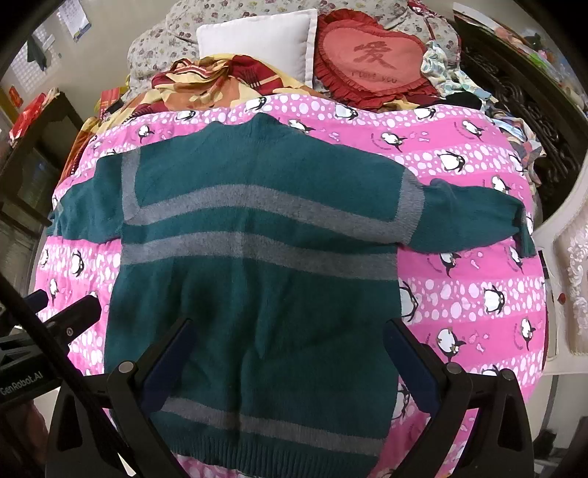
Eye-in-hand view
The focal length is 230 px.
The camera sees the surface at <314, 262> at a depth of 10.3 inches.
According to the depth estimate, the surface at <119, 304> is 9.7 inches from the camera.
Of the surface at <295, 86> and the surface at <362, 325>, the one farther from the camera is the surface at <295, 86>.
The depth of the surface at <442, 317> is 10.1 inches.
